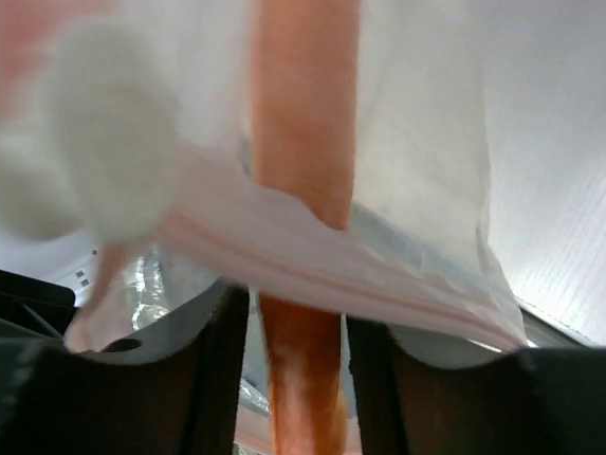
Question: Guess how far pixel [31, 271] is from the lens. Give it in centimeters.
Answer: about 50.5 centimeters

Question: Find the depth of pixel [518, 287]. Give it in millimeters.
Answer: about 289 millimeters

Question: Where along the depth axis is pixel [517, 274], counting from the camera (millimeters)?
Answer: about 286 millimeters

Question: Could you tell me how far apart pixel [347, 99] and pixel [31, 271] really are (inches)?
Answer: about 21.1 inches

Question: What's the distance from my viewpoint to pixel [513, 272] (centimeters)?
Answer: about 28.7 centimeters

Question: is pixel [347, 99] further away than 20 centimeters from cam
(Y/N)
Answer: N

